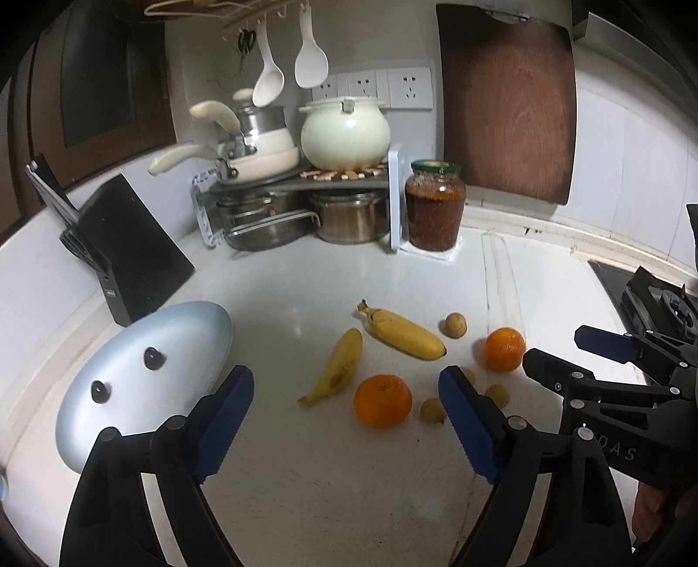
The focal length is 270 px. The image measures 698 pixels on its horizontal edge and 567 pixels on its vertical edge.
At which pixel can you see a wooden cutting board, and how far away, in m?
(508,109), 0.326 m

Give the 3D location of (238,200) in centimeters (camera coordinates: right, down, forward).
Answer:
(-19.7, -17.5, 44.3)

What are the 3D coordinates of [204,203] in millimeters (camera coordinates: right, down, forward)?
(-285, -188, 465)

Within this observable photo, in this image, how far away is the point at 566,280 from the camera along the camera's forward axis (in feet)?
1.122

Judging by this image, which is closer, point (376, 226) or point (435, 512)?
point (435, 512)

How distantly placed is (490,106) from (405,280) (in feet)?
1.195

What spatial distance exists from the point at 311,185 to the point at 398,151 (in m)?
0.143

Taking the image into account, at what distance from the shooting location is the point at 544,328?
0.270 meters

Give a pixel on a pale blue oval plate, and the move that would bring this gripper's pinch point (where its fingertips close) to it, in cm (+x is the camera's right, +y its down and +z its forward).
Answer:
(183, 331), offset (-22.2, 1.3, 18.7)

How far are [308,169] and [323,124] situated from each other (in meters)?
0.097

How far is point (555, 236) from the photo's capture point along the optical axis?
0.433 metres

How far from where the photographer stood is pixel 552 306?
299mm

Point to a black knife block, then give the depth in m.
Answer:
(130,253), 0.303 m

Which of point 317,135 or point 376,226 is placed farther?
point 376,226

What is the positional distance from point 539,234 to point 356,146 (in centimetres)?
41.4

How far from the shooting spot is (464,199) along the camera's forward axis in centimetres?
38.3

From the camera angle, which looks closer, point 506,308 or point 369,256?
point 506,308

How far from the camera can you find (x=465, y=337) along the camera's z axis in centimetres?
28.0

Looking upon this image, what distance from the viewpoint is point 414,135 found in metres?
0.455

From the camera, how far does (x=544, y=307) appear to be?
0.301 metres
